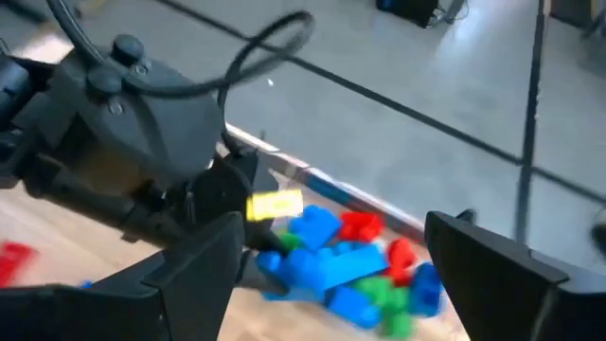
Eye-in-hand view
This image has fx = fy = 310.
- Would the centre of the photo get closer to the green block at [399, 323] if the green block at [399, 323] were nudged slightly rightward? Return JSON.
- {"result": "no"}
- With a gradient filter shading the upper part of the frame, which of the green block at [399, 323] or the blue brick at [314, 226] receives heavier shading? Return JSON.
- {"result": "the blue brick"}
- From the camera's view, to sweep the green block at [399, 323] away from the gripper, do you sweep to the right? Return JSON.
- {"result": "yes"}
